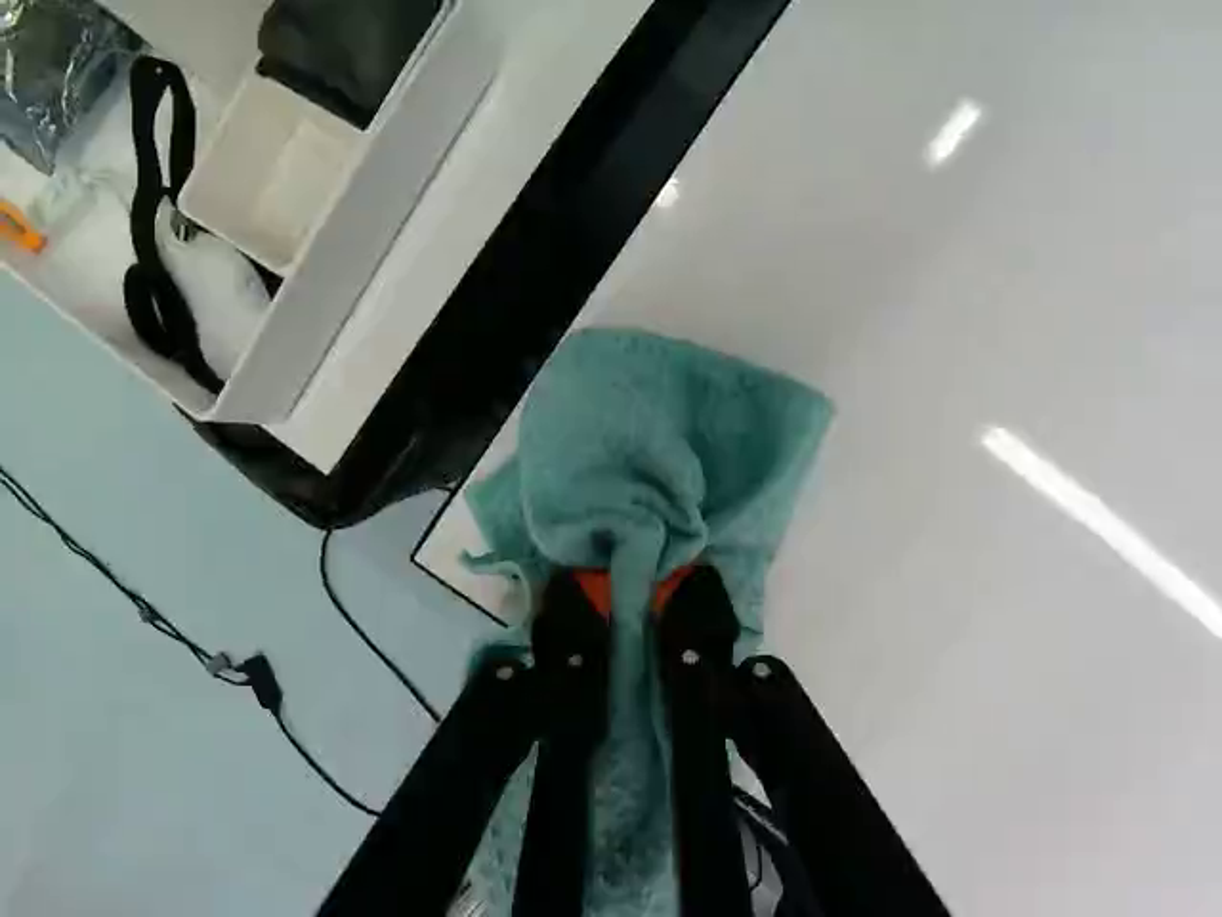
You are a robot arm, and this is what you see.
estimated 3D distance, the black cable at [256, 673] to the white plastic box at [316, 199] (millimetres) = 1186
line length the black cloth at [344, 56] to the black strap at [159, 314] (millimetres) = 179
